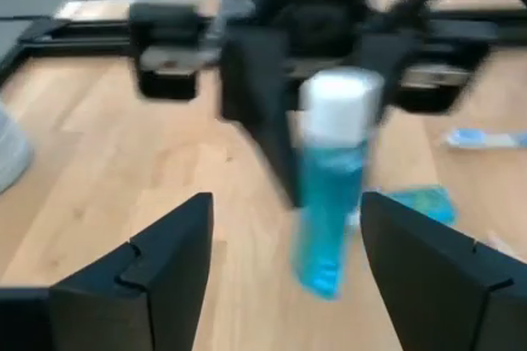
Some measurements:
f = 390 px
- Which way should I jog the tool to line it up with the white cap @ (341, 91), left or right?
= right
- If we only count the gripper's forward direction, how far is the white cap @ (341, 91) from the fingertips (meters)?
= 0.034
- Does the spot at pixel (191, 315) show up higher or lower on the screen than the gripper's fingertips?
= lower
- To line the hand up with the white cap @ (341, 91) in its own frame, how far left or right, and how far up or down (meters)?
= right 0.021, up 0.024
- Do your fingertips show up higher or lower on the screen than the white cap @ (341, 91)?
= lower
